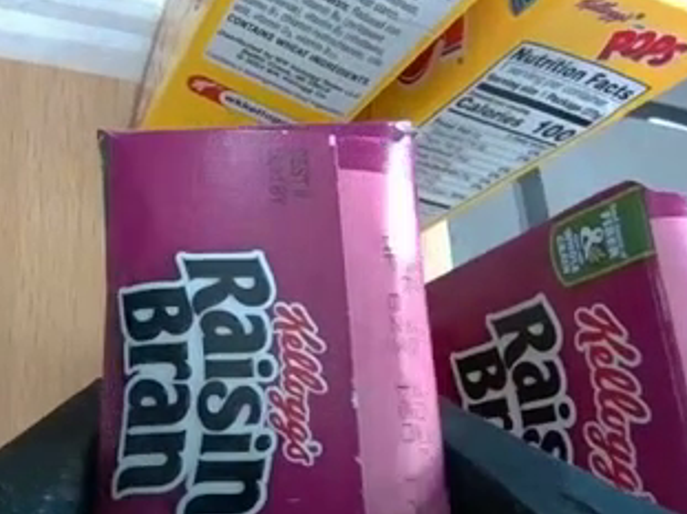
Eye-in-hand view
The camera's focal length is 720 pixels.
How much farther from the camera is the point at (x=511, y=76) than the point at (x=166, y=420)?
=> roughly 9.4 cm
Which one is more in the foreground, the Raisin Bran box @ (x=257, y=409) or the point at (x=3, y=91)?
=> the Raisin Bran box @ (x=257, y=409)
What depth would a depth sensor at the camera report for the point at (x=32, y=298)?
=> roughly 18.3 cm
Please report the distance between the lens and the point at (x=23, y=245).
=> roughly 18.7 cm
